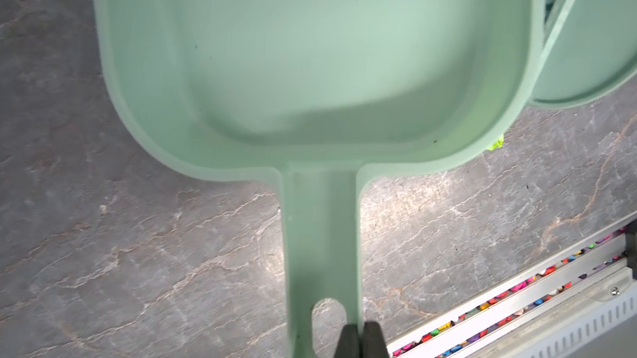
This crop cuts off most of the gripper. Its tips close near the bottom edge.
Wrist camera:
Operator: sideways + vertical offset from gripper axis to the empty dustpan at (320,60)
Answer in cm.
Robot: left 1.4 cm and up 8.3 cm
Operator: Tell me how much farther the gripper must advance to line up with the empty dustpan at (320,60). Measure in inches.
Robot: 2.7 in
